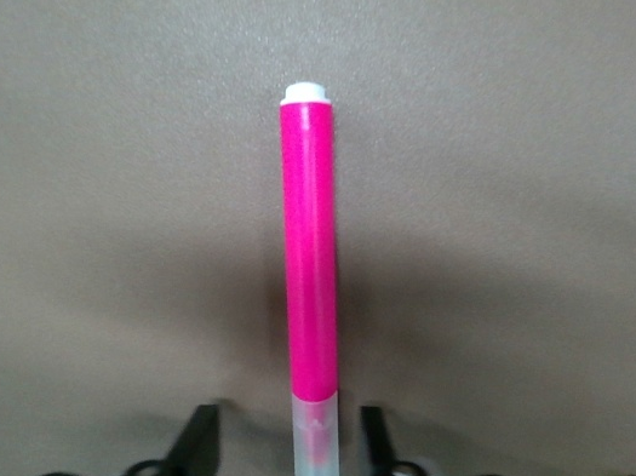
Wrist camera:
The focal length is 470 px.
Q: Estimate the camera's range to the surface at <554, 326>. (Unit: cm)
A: Somewhere near 15.0 cm.
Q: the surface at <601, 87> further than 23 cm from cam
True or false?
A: False
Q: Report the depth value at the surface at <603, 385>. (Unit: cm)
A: 15.2 cm or so.
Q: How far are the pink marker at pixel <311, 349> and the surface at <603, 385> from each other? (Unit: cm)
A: Estimated: 9.9 cm.
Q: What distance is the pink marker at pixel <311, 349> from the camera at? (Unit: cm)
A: Maybe 13.7 cm.
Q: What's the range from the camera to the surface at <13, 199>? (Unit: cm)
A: I'd estimate 15.0 cm.
